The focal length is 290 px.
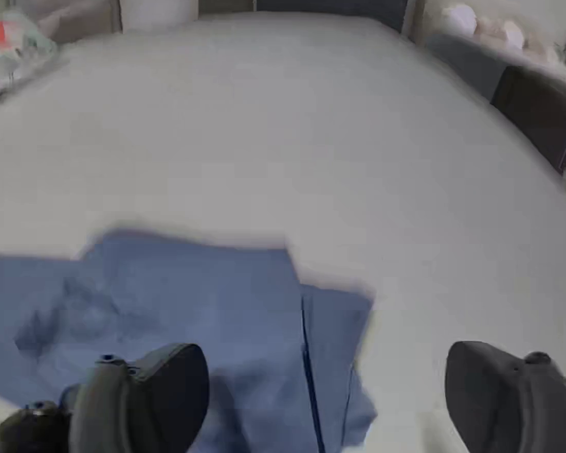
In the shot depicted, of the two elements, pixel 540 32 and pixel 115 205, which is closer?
pixel 115 205

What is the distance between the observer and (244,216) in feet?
0.864

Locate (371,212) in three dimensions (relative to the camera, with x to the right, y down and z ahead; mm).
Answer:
(84, -13, 268)

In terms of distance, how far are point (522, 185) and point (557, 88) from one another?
127.6 centimetres

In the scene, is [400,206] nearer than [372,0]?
Yes

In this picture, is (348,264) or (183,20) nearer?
(348,264)

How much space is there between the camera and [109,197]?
27.9 centimetres

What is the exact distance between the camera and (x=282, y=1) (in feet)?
7.178

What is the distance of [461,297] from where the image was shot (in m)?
0.206

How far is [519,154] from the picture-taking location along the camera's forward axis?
0.362 m

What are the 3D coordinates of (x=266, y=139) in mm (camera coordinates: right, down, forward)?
(-22, -106, 350)

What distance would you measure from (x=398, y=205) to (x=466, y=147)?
19.5 centimetres

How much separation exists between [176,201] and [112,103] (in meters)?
0.324

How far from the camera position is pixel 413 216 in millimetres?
265

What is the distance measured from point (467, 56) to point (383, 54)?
1538 mm

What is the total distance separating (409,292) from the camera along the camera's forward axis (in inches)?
8.33

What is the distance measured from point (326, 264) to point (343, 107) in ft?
0.932

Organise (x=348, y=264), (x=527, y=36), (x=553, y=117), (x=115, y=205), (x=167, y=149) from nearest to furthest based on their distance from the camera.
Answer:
(x=348, y=264)
(x=115, y=205)
(x=167, y=149)
(x=553, y=117)
(x=527, y=36)

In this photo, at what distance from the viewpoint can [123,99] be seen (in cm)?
44.9

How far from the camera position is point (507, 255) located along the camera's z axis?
23.3 cm

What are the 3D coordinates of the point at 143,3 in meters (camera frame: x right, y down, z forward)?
(-1.399, -1.989, 2.014)

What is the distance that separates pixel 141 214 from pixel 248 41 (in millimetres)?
654

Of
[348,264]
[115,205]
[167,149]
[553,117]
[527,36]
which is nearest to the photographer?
[348,264]
